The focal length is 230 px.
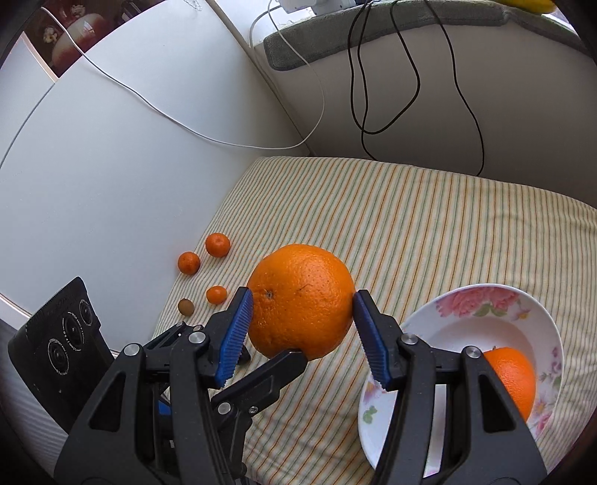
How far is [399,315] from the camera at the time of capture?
186mm

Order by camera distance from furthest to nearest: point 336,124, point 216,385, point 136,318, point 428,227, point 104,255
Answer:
point 336,124 > point 136,318 > point 104,255 > point 428,227 > point 216,385

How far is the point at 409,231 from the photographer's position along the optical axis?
8.73 inches

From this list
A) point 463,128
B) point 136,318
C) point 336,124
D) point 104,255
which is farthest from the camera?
point 336,124

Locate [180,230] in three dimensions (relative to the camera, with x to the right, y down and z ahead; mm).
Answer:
(-209, -8, 362)

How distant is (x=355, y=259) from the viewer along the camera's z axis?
0.236 meters

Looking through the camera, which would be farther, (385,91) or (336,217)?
(385,91)

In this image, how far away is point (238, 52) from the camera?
1.117ft

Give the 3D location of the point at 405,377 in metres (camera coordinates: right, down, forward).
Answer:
(0.034, 0.046, 0.059)

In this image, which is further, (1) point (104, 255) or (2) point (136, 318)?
(2) point (136, 318)

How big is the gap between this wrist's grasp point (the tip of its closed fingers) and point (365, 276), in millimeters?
113

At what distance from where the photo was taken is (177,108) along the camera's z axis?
0.297m

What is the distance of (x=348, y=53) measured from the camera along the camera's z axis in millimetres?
276

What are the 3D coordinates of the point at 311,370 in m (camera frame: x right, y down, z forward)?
(0.011, 0.129, 0.192)

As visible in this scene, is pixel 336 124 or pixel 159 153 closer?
pixel 159 153

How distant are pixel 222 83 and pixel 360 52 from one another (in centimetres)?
25.3

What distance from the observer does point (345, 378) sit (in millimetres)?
176

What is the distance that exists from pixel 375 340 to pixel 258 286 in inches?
2.72

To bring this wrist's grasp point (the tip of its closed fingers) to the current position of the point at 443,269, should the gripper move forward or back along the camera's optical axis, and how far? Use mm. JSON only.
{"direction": "forward", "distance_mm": 56}

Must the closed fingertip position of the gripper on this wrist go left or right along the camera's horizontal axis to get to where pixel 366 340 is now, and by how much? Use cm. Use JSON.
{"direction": "right", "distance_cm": 2.8}

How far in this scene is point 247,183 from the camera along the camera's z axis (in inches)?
15.91

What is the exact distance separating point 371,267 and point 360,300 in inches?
4.88

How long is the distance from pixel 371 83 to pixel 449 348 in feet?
1.211

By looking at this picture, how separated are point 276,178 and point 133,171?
23.6 centimetres

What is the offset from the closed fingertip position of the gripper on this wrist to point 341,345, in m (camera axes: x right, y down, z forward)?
(0.038, 0.066, 0.067)

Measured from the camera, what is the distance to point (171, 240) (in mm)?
351

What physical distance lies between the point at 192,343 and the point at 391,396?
15.5 centimetres
